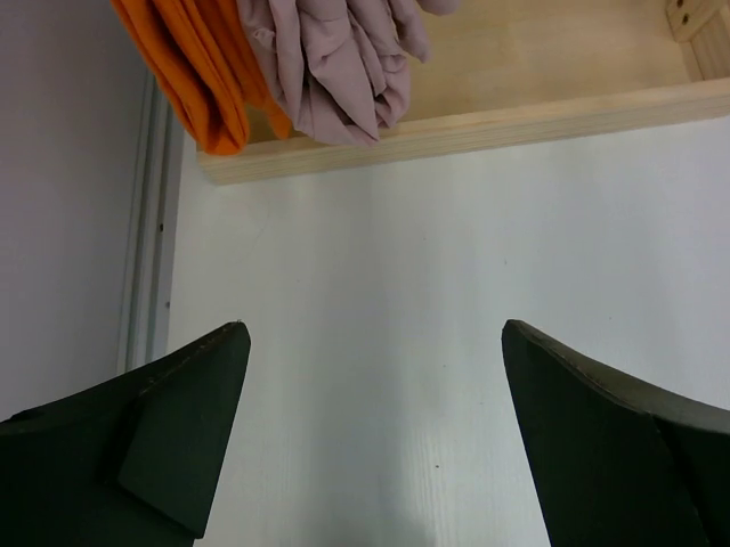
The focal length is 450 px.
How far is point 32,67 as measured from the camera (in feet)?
1.326

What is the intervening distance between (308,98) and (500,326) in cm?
28.1

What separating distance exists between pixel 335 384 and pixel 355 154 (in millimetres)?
236

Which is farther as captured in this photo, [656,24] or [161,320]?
[656,24]

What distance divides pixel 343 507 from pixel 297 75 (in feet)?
1.200

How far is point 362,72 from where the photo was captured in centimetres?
27.7

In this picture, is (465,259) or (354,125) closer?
(354,125)

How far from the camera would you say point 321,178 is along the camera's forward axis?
19.25 inches

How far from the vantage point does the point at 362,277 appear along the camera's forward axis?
46.0 cm

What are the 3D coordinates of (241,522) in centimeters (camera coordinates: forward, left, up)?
(41.2, 12.1, -23.2)

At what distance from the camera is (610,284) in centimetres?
44.5

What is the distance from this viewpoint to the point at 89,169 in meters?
0.468

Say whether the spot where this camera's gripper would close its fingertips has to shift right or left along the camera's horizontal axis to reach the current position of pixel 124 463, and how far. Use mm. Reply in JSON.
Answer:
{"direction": "left", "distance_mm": 45}

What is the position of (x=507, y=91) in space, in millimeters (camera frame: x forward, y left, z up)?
(495, -152, 204)

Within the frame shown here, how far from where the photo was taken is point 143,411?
0.279 feet

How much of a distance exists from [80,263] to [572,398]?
492mm

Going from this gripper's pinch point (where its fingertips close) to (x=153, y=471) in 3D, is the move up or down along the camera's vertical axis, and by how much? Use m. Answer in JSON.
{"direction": "down", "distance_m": 0.021}

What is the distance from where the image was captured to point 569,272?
449mm

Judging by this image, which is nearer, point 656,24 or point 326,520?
point 326,520

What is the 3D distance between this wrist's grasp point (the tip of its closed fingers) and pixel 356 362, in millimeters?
299

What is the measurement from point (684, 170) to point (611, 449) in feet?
1.657

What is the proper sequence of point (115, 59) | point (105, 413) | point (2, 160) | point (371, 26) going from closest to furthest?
point (105, 413)
point (371, 26)
point (2, 160)
point (115, 59)

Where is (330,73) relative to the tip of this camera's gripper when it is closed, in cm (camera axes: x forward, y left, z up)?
(11.5, 2.5, 13.9)

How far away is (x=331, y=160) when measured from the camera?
0.469 meters

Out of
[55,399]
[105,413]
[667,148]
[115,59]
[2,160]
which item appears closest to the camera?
[105,413]

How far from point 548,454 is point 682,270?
1.412 ft

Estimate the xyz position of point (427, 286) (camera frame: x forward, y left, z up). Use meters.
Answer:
(0.454, -0.057, -0.013)
